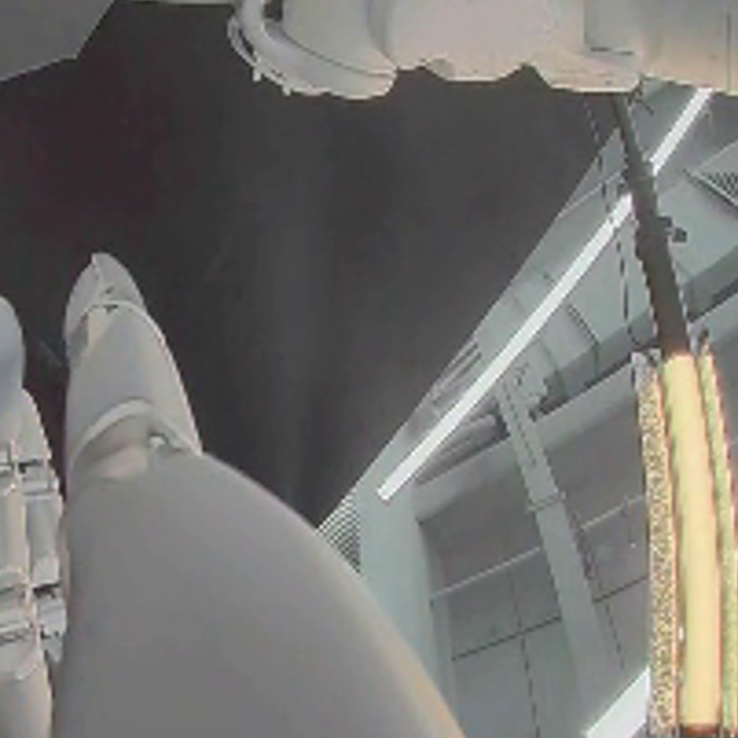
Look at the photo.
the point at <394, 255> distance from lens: 131 cm
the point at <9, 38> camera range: 39 cm
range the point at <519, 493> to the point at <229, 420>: 223 cm
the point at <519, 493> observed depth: 302 cm
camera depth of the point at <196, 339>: 114 cm
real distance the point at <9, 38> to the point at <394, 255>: 101 cm
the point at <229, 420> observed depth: 126 cm
